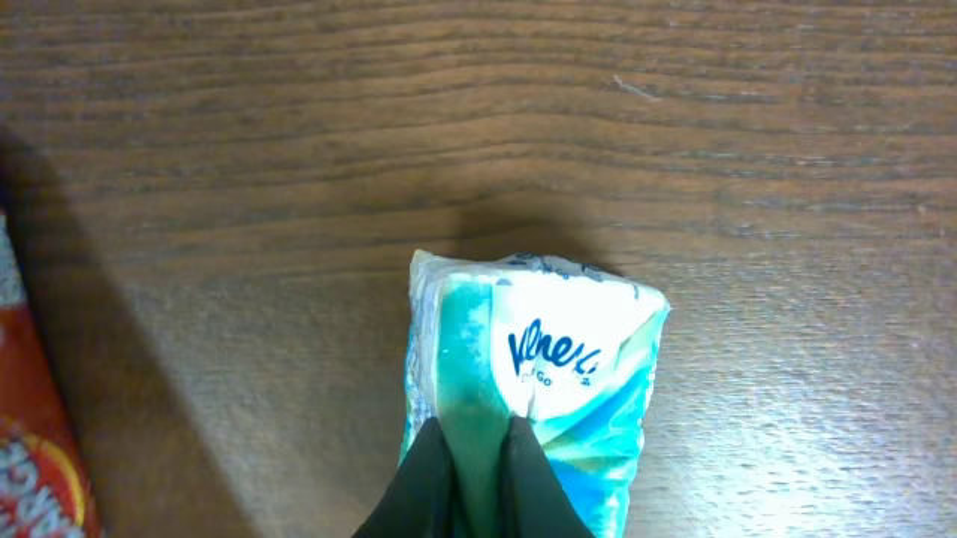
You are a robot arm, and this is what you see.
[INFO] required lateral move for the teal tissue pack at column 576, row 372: Right
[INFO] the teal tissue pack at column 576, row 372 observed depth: 3.6 inches
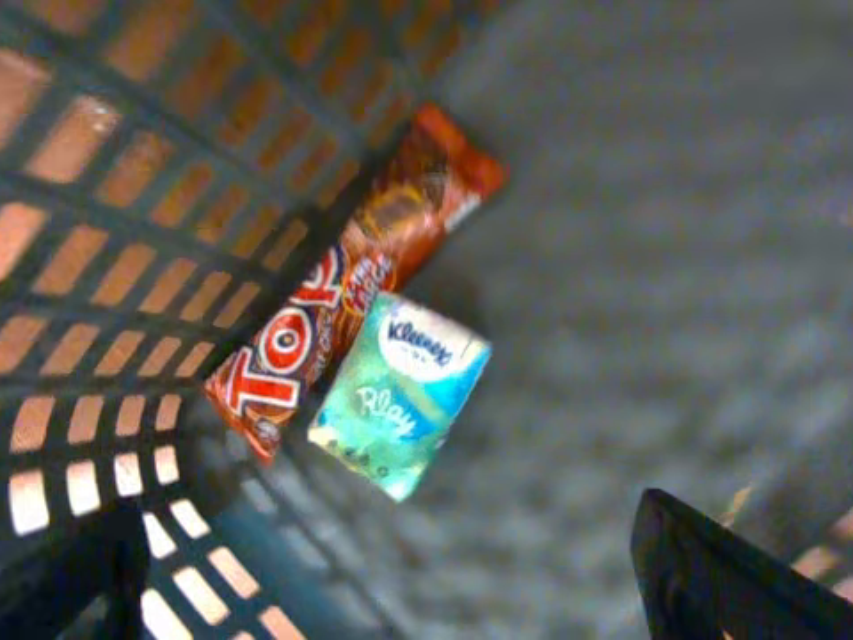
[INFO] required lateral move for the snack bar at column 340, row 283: Left
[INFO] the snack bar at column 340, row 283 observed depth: 10.1 inches
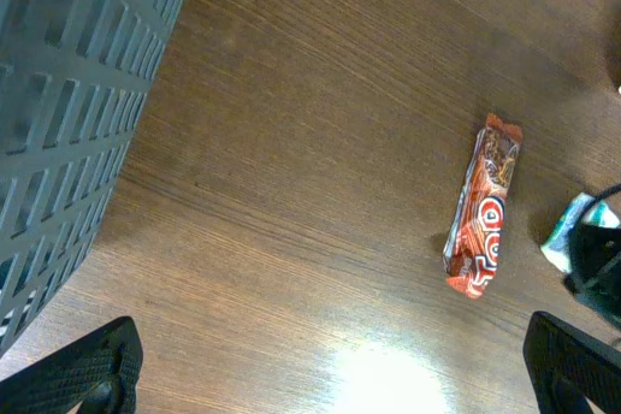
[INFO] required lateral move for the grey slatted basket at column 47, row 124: Left
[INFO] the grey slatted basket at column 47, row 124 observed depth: 5.5 inches
